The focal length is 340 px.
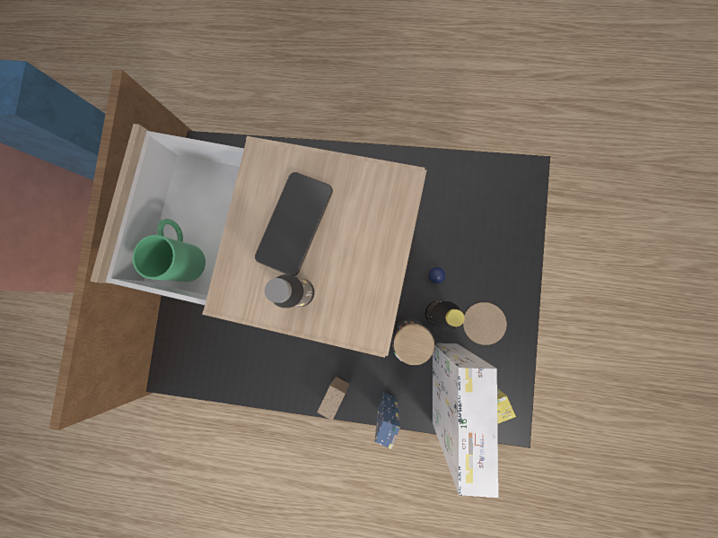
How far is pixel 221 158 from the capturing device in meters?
0.649

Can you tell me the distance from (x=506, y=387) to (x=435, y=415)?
18.9cm

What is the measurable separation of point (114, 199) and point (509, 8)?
1836 mm

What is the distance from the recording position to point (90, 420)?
157.0 centimetres

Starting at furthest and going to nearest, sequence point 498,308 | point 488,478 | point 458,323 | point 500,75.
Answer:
point 500,75, point 498,308, point 458,323, point 488,478

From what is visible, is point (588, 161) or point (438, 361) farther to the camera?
point (588, 161)

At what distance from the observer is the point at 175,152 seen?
67.9cm

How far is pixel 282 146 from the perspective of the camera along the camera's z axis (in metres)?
0.558

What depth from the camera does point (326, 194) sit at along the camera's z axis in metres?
0.537

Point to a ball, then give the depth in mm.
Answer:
[436,275], 814 mm

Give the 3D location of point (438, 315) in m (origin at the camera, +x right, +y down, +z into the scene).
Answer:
(0.158, 0.092, 0.685)

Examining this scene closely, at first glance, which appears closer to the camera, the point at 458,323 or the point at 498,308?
the point at 458,323

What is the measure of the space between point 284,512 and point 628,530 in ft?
4.518

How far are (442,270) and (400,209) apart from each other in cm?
33.5

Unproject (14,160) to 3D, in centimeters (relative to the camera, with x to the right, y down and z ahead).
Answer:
(-129.2, -40.6, 129.4)

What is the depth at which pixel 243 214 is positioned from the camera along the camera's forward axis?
553 mm

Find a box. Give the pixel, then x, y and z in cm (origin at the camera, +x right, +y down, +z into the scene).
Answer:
(333, 398), at (-5.6, 28.6, 76.0)

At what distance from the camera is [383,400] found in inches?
30.44

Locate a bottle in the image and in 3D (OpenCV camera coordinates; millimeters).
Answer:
(289, 291), at (-85, 28, 422)

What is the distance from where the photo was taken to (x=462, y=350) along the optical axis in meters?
0.724
